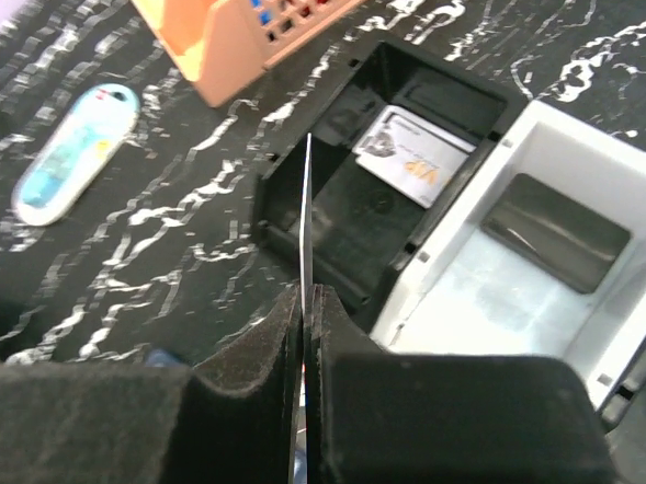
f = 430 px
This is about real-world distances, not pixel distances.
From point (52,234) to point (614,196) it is 48 cm.
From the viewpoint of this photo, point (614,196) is 27 cm away.
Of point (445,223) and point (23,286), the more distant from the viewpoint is point (23,286).
